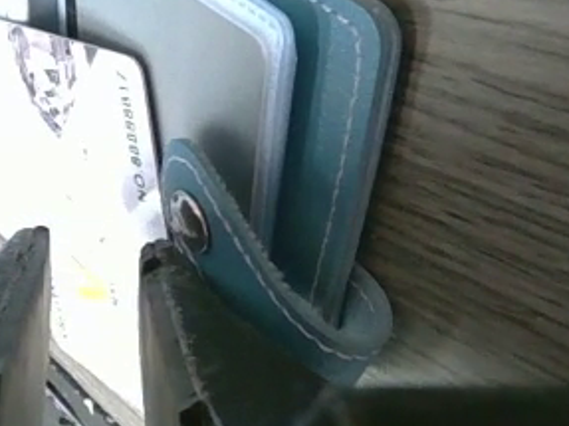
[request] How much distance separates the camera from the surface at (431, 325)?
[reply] 12.3 centimeters.
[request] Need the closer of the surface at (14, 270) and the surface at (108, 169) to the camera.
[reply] The surface at (14, 270).
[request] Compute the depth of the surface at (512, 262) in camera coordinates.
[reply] 10.7 centimeters.
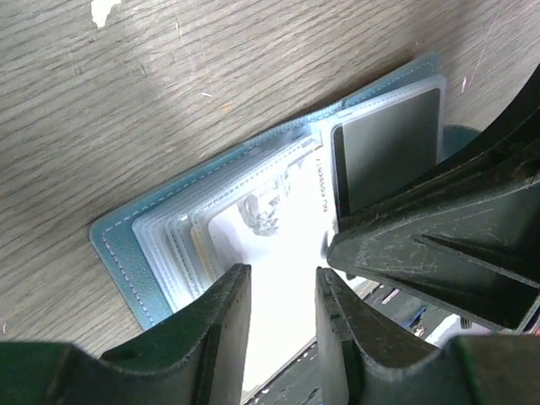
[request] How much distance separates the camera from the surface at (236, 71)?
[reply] 13.9 centimeters.
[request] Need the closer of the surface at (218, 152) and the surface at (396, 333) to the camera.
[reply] The surface at (396, 333).
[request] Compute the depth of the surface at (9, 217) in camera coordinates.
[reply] 11.5 centimeters.
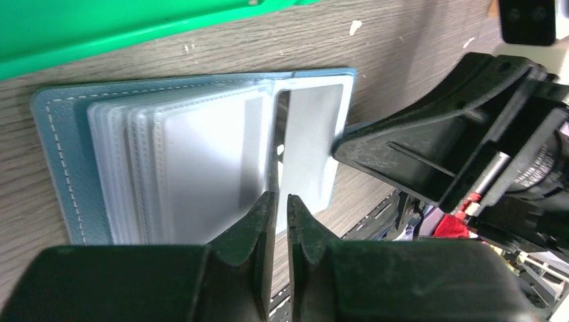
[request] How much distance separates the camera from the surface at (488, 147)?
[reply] 17.4 centimeters.
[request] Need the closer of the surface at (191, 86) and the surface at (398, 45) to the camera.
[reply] The surface at (191, 86).
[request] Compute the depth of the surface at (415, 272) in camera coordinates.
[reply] 3.2 centimeters.
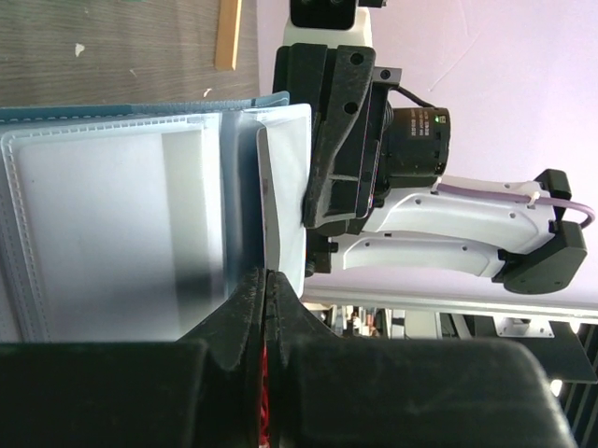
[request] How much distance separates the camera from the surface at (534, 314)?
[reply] 86.2 centimeters.
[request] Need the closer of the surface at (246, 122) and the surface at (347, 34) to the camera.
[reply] The surface at (246, 122).
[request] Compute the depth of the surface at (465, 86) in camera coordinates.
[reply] 71.8 centimeters.
